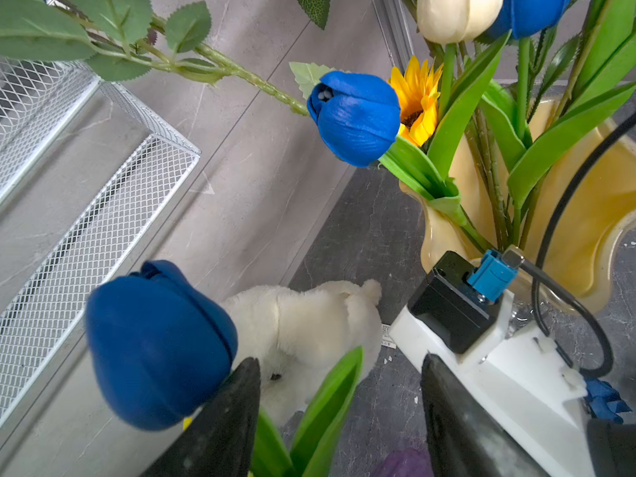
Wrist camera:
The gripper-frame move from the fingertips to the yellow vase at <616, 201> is 154mm to the right, 24mm up and 80mm forward.
